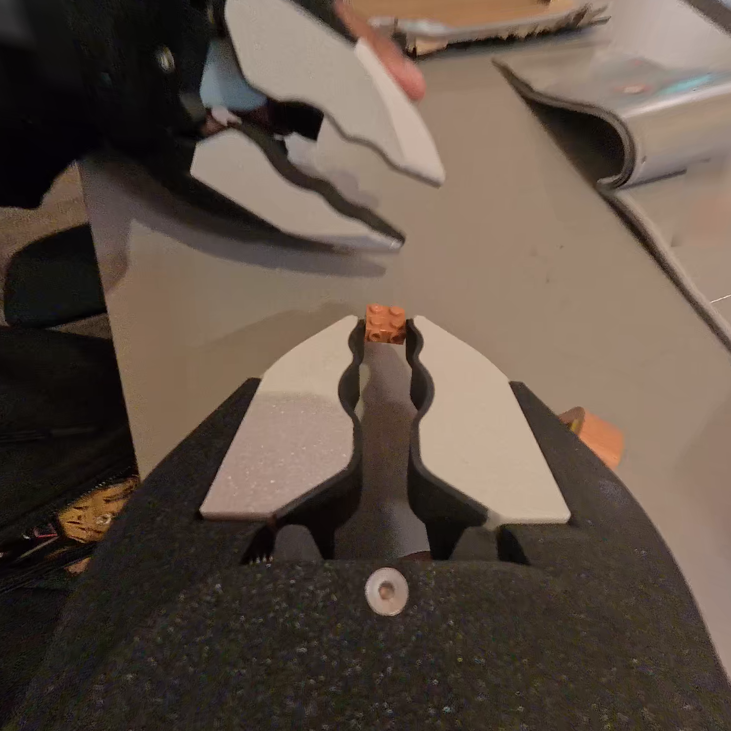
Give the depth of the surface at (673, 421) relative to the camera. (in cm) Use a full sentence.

Relative to the camera, the surface at (673, 421) sits at a depth of 16.8 centimetres.

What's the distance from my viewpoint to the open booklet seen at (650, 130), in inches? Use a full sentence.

Relative to the camera, the open booklet seen at (650, 130) sits at a depth of 7.6 inches.

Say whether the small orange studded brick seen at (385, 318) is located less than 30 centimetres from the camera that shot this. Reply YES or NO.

YES

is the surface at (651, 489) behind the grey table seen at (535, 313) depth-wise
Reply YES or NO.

NO

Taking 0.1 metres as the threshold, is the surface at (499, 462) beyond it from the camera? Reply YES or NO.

NO

